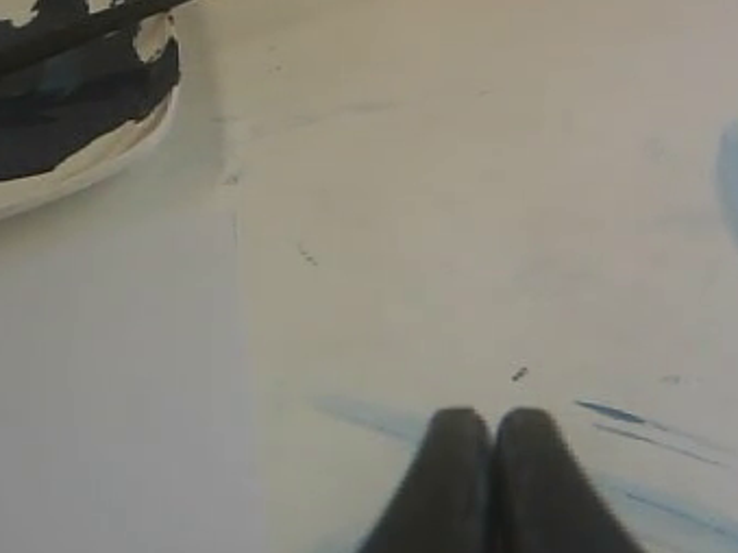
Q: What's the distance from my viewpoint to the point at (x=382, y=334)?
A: ~0.375 metres.
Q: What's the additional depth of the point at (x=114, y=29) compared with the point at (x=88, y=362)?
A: ~0.166 metres.
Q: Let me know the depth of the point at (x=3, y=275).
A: ~0.422 metres.
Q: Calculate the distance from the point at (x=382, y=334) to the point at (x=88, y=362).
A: ~0.099 metres.
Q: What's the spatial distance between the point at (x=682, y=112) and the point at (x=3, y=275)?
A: ~0.292 metres.
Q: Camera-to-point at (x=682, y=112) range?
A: ~0.473 metres.
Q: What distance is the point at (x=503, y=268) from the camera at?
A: ~0.397 metres.
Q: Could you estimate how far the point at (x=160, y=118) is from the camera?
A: ~0.480 metres.
